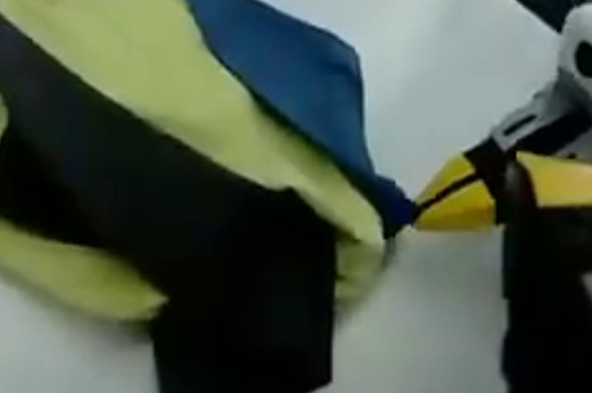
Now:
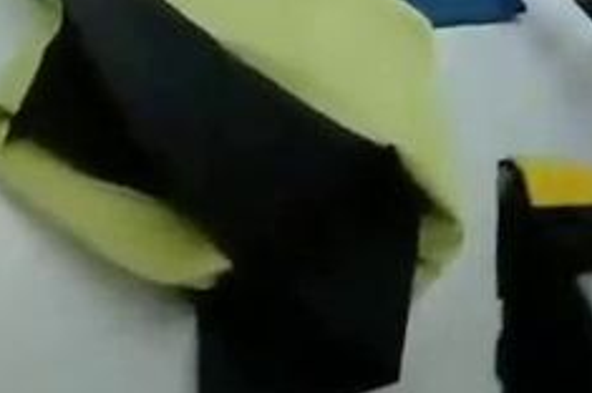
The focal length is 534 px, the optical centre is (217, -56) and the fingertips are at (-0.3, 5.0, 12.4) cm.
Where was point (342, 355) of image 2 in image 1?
[284, 364]
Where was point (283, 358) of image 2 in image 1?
[228, 370]
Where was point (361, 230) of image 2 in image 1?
[278, 259]
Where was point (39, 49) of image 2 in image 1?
out of view
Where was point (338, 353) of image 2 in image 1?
[281, 362]
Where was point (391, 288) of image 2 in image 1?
[316, 304]
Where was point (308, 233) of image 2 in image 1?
[229, 266]
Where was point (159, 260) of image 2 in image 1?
[113, 300]
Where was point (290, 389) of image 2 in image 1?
out of view
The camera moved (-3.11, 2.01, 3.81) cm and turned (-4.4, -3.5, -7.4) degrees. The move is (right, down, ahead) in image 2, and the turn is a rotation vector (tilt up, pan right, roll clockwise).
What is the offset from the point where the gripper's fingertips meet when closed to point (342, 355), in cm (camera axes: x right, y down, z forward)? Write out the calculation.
Match in image 1: (284, 364)
Lens distortion: too large to triangulate
Depth by eye ≈ 14.1 cm
Right of the camera ≈ 4.4 cm
Down from the camera ≈ 14.4 cm
From the fingertips = (right, down, depth) − fingertips = (4.4, 14.4, 14.1) − (-0.3, 5.0, 12.4) = (4.7, 9.4, 1.7) cm
Would the fingertips close on that exact spot? no
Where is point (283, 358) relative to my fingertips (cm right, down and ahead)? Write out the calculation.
Match in image 1: (228, 370)
Lens distortion: too large to triangulate
Depth by eye ≈ 14.3 cm
Right of the camera ≈ 2.3 cm
Down from the camera ≈ 14.5 cm
From the fingertips = (right, down, depth) − fingertips = (2.3, 14.5, 14.3) − (-0.3, 5.0, 12.4) = (2.6, 9.5, 1.9) cm
Would the fingertips close on that exact spot? no
